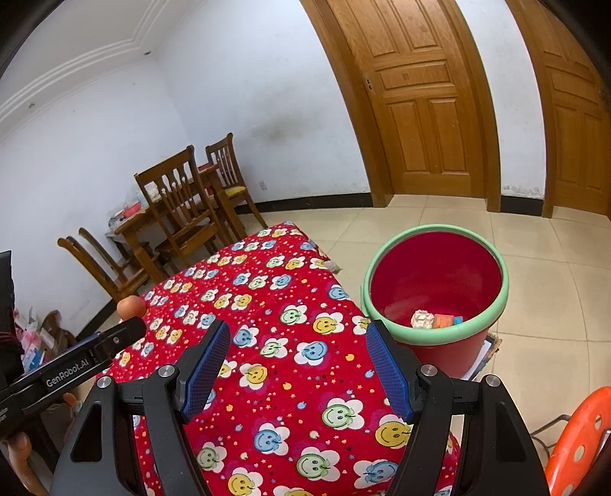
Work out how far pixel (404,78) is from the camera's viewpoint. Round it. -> about 115cm
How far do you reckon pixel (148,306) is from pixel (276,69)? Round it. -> about 184cm
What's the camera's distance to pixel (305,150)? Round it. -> about 178cm
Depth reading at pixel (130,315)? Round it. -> about 45cm
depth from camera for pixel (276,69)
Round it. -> about 138cm
